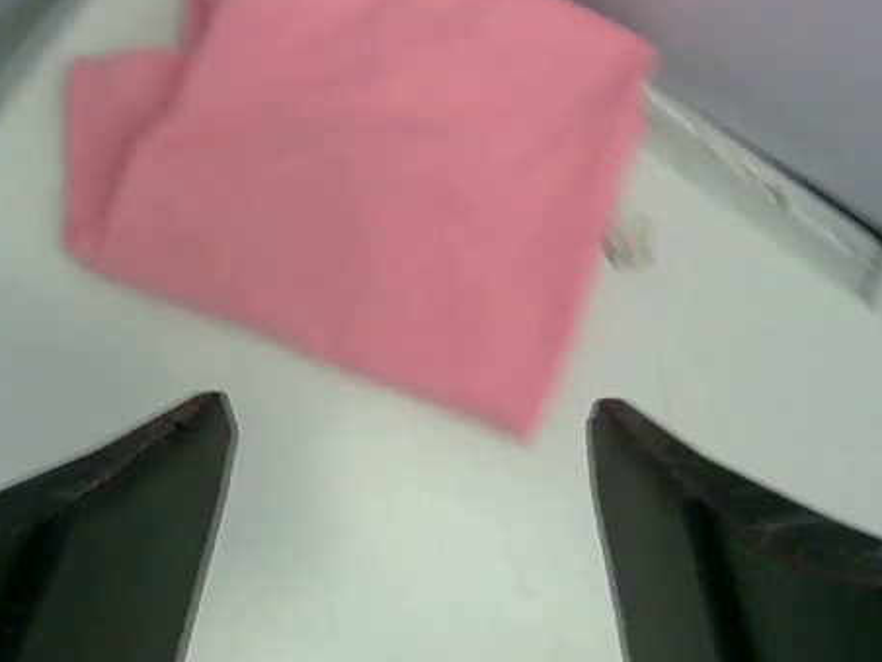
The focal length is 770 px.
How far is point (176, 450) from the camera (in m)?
0.124
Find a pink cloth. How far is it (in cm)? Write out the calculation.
Location: (367, 168)
Endpoints: (153, 51), (605, 228)
Span in pixels = √((605 - 153)² + (228 - 51)²) = 485 px
Physical span ≈ 21.6 cm
Distance from the camera = focal length × physical span / span in pixels = 770 × 21.6 / 485 = 34.3 cm
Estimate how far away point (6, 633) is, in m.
0.075
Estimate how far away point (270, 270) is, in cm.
32.1
